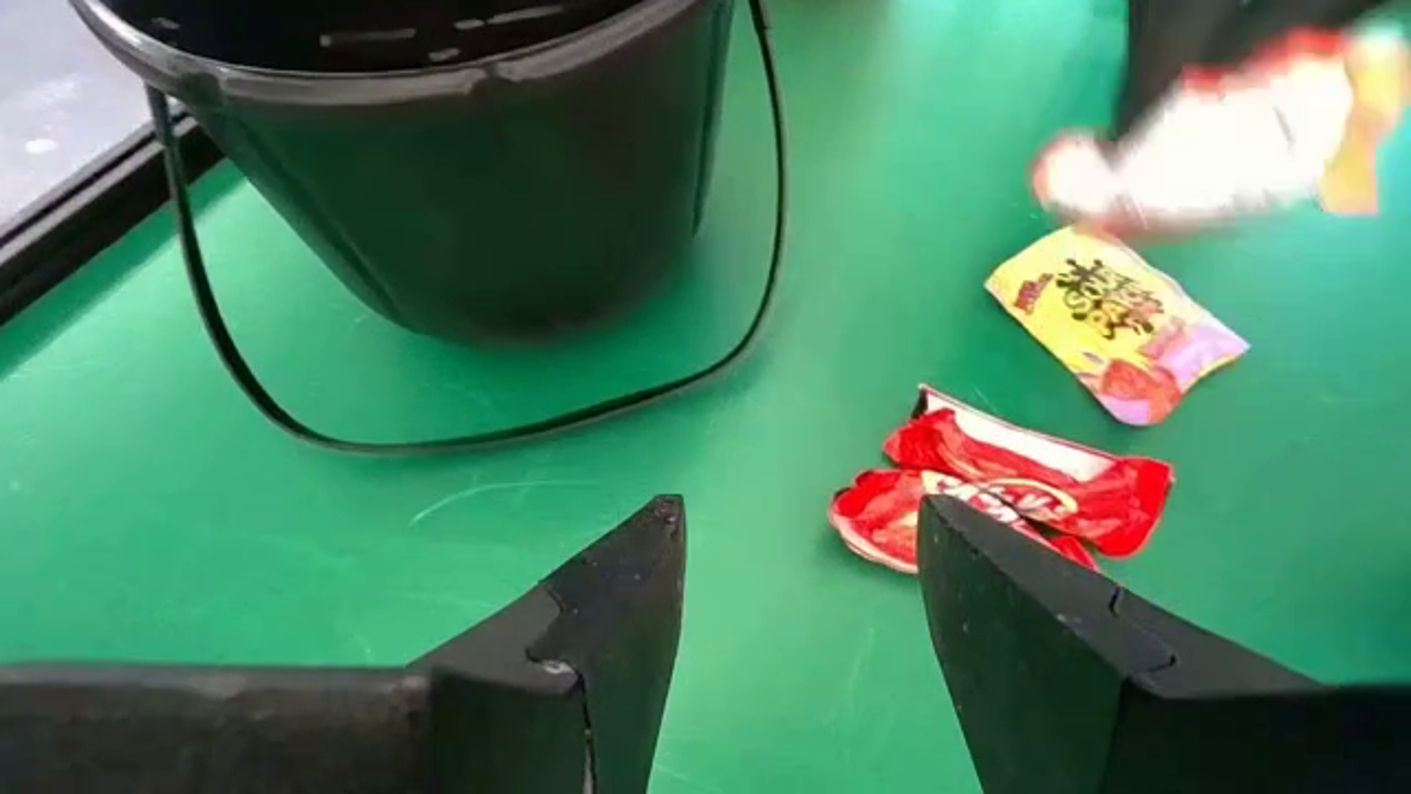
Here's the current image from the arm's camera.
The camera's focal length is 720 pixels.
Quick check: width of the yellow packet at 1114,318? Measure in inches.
3 inches.

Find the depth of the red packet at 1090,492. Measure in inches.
9 inches.

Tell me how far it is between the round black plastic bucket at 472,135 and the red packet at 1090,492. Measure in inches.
8 inches.

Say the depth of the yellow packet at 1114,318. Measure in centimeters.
27 centimeters.

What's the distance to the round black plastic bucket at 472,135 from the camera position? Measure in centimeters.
16 centimeters.

